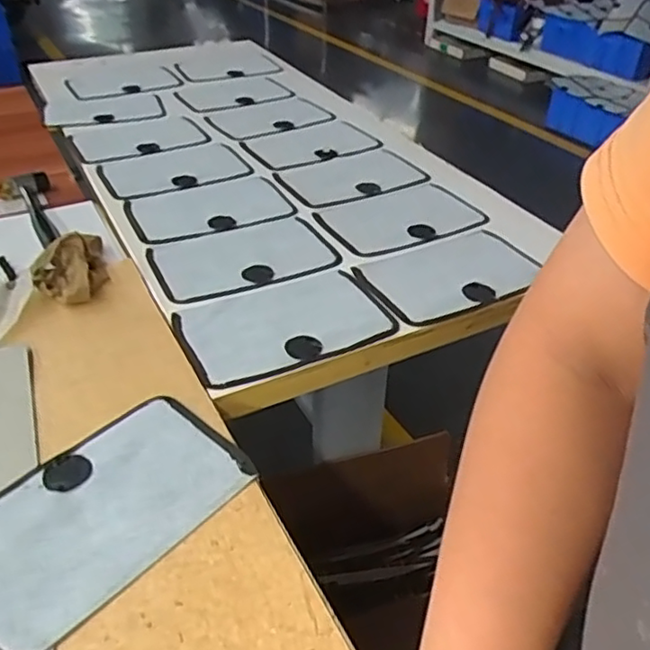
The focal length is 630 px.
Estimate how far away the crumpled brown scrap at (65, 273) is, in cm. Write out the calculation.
Edge pixels: (30, 272), (108, 272)
Physical size ≈ 9.2 cm
Size in pixels = 108 − 30 = 78 px
Distance from the camera = focal length × physical size ÷ size in pixels = 630 × 9.2 ÷ 78 = 74.3 cm
